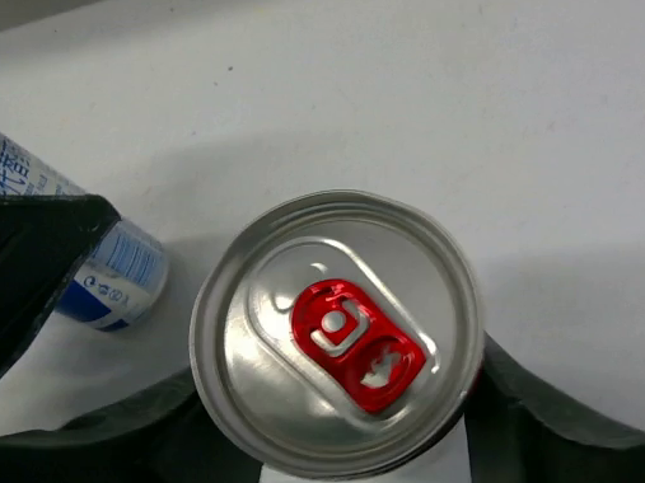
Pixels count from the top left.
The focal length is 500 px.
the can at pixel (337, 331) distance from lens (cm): 9.0
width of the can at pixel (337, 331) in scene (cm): 5.3
